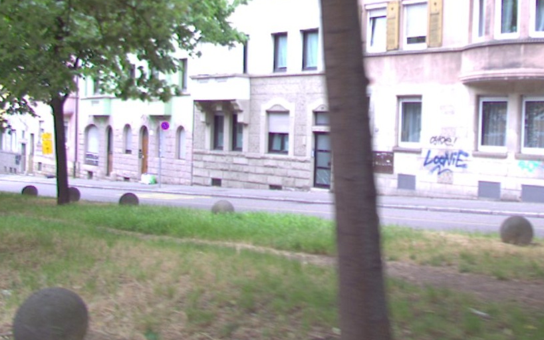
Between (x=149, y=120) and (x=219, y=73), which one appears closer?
(x=219, y=73)

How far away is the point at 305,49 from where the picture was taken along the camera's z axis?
26.3 meters

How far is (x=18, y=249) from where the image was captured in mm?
9213

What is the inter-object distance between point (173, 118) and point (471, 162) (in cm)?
1719

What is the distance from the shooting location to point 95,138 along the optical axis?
41212 millimetres

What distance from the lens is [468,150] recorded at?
66.2 feet

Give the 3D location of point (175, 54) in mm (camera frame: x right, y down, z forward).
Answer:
(-1415, -1677, 10042)

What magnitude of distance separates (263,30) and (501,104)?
11.3 metres

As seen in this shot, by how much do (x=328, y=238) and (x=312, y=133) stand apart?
16598 mm

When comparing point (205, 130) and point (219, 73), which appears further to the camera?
point (205, 130)

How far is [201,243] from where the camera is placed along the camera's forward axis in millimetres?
10467

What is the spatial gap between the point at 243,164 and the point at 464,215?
13173 mm

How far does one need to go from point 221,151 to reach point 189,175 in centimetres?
236

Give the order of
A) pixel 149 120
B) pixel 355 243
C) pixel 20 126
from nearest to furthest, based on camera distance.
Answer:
pixel 355 243 < pixel 149 120 < pixel 20 126

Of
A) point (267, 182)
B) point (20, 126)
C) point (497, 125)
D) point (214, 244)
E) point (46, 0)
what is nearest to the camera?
point (214, 244)

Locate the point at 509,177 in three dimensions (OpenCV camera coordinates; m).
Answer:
(7.08, 0.21, 19.14)

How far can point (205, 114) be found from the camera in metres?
30.4

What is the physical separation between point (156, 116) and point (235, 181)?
6.76 m

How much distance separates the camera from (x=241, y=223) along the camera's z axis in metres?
12.4

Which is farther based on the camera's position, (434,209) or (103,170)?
(103,170)

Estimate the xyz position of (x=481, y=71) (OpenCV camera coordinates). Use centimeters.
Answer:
(624, -284, 1905)

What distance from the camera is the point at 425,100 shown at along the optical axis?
70.3ft

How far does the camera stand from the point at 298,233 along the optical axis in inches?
399
